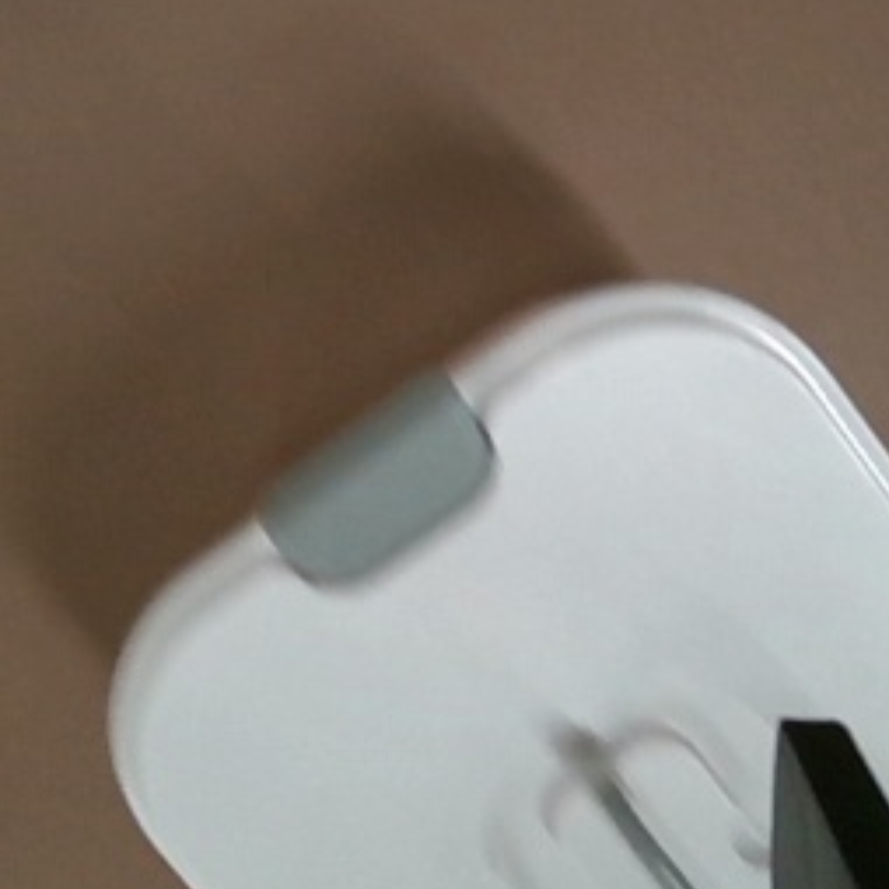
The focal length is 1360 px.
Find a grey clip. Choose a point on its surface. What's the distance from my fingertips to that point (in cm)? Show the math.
Where the fingertips would meet: at (374, 793), depth ≈ 16.4 cm
Grey clip: at (376, 481), depth ≈ 36.8 cm
Forward = object depth - fingertip depth = 36.8 - 16.4 = 20.4 cm
Right of the fingertips ≈ -1.2 cm
Down from the fingertips ≈ -0.8 cm
Distance = √(forward² + right² + down²) = √(20.4² + (-1.2)² + (-0.8)²) = 20.5 cm
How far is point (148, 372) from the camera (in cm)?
52.1
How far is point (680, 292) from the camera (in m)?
0.376
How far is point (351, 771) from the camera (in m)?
0.386
